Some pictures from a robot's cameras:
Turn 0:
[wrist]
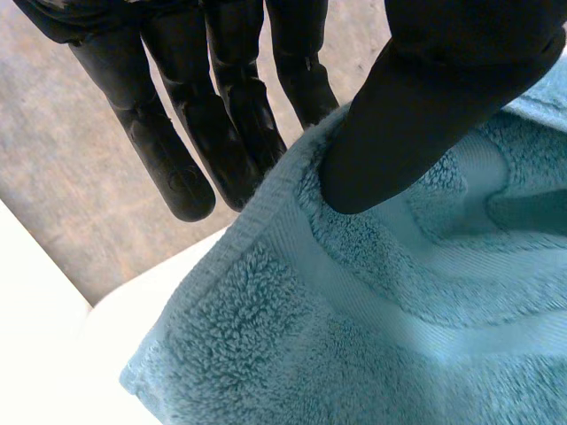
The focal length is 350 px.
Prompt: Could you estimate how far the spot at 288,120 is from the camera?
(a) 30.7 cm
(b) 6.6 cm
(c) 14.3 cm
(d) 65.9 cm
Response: (d) 65.9 cm

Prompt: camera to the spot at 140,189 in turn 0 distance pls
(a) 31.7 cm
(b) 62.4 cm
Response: (b) 62.4 cm

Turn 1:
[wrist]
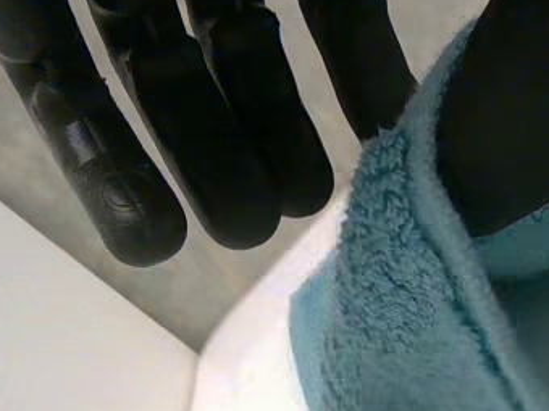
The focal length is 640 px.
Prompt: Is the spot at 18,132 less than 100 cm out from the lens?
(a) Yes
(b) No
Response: (a) Yes

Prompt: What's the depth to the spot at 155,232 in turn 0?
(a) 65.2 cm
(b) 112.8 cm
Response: (a) 65.2 cm

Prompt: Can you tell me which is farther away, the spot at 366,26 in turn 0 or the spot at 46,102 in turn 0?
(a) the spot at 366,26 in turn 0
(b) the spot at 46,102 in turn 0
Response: (a) the spot at 366,26 in turn 0

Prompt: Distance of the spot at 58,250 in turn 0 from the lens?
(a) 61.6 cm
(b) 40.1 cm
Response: (a) 61.6 cm

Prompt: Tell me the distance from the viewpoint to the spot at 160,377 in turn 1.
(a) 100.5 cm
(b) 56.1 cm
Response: (b) 56.1 cm

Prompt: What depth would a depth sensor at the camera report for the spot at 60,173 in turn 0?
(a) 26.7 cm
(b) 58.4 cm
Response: (b) 58.4 cm

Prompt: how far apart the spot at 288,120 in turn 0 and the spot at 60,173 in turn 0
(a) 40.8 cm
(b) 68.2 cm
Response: (a) 40.8 cm

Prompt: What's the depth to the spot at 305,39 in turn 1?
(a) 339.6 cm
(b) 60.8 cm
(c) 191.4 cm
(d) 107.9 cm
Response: (b) 60.8 cm

